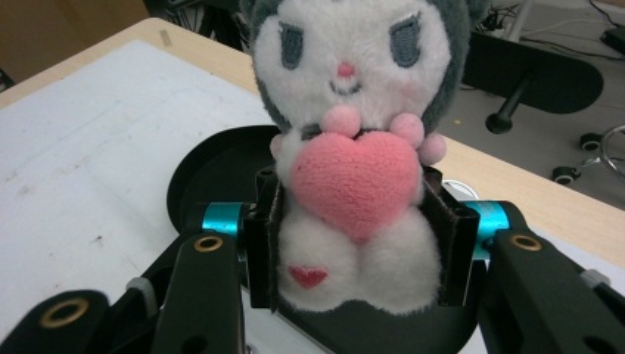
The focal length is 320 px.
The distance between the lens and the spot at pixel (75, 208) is 33 cm.
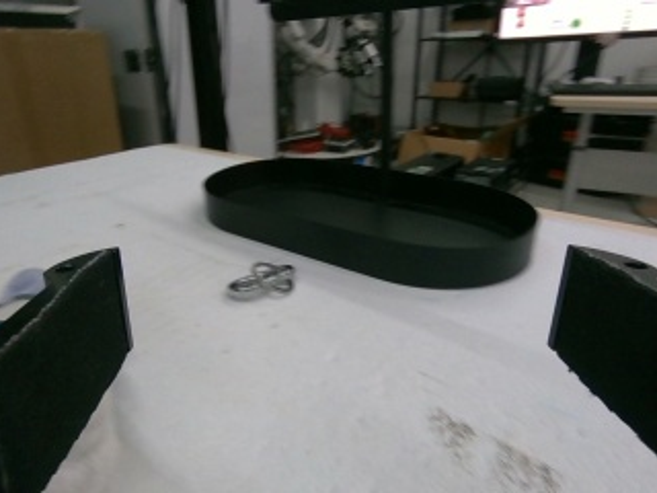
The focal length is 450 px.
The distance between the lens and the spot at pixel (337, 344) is 24 cm.
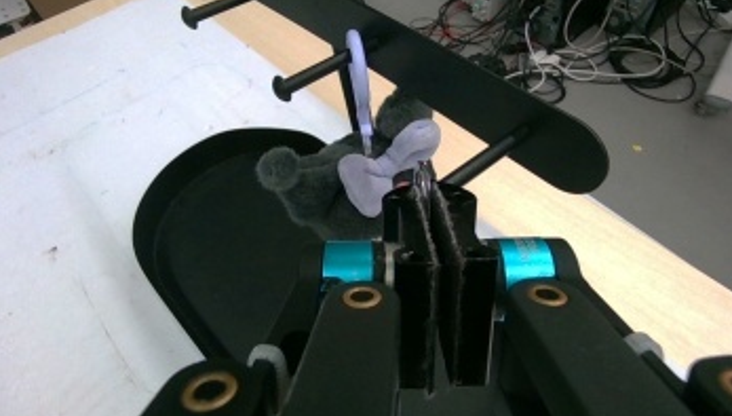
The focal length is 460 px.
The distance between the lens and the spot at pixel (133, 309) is 32 cm.
